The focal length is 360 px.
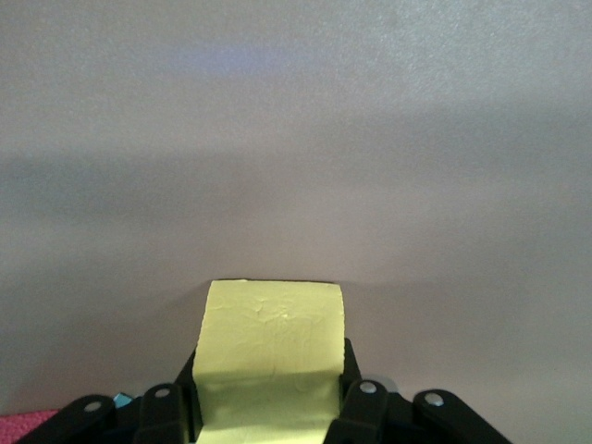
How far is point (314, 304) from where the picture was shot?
0.13 metres

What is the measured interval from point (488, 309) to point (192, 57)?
191 mm

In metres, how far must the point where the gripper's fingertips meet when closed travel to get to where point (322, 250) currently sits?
0.05

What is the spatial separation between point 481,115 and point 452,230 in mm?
55

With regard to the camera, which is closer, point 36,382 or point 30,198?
point 30,198

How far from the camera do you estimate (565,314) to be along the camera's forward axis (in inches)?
7.73

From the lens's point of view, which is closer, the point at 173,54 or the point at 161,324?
the point at 173,54

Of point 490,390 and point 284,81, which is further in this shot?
point 490,390

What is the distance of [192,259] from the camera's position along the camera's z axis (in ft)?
0.57

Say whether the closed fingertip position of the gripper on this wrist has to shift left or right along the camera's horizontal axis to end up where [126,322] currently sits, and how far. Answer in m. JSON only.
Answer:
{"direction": "left", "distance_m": 0.077}

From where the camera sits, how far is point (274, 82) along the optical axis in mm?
150

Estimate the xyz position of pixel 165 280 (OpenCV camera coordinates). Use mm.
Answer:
(-65, 28, 176)

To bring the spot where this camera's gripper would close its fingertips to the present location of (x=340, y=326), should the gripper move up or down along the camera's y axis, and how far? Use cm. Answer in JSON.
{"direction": "up", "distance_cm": 2.3}

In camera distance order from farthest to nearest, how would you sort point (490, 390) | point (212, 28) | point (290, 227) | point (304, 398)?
point (490, 390) → point (290, 227) → point (212, 28) → point (304, 398)

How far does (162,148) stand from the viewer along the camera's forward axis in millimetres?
156

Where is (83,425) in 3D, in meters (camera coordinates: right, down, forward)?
(-0.058, 0.055, 0.097)

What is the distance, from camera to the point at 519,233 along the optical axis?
180mm

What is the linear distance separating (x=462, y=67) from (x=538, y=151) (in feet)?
0.18

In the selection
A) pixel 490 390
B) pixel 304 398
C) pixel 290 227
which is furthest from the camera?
pixel 490 390

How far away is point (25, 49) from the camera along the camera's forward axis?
14.1 cm

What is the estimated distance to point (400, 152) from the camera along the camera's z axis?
16.3cm

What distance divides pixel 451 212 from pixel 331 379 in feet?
0.33

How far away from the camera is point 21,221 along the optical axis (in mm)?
163

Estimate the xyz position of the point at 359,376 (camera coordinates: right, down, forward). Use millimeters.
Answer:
(22, 54, 126)

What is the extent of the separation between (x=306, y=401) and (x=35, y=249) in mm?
143

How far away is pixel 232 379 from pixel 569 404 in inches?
8.72

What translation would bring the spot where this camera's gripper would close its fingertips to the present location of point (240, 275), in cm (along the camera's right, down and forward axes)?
(-1.7, -3.4, 1.3)
